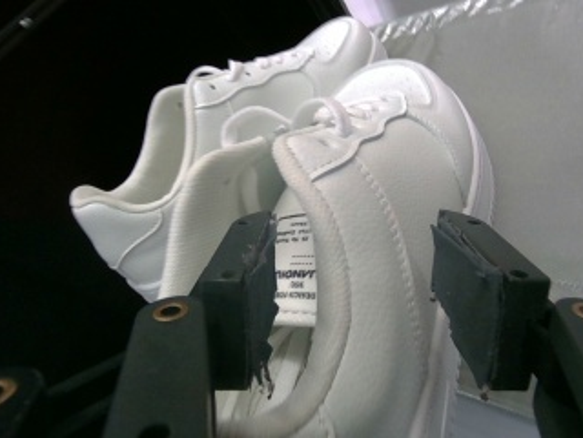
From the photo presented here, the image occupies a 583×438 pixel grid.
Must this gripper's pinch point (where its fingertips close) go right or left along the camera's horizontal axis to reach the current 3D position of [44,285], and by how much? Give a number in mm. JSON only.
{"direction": "left", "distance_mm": 705}

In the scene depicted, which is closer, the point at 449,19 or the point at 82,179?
the point at 449,19

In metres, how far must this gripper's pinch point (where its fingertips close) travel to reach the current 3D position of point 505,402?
0.28

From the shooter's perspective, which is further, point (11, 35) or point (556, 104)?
point (11, 35)

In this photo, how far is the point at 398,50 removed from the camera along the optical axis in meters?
0.36

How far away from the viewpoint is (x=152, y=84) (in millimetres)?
1251

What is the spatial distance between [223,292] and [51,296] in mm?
1296

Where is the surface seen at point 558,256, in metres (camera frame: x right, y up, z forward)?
(0.216, -0.030, 0.302)

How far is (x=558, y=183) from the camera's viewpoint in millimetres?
290

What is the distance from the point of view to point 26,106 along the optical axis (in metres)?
1.04

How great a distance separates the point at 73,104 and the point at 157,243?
106.9 cm

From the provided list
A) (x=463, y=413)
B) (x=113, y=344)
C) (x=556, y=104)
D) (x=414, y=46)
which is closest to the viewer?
(x=556, y=104)

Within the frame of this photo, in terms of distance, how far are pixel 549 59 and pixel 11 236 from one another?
4.052 feet

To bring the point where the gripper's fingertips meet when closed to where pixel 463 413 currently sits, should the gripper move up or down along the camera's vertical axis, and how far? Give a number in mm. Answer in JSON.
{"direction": "down", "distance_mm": 152}

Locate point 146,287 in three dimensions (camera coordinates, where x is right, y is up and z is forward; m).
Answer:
(-0.089, -0.042, 0.252)

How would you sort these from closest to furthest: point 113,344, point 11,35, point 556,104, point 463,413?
point 556,104 → point 463,413 → point 11,35 → point 113,344

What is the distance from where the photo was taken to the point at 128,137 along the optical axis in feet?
4.08

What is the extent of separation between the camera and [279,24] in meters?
1.39

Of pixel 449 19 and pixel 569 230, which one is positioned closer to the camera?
pixel 569 230

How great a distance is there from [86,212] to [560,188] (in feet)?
1.07

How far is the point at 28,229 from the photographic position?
3.643 ft

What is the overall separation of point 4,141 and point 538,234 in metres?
1.18

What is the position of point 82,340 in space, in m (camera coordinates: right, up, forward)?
(-0.625, -0.365, 1.240)

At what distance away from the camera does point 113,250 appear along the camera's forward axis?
0.780 feet

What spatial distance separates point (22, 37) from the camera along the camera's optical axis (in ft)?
3.28

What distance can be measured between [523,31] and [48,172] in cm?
117.4

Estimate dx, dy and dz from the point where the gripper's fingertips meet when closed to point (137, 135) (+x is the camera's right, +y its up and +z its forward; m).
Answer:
(-0.490, 0.263, 1.150)
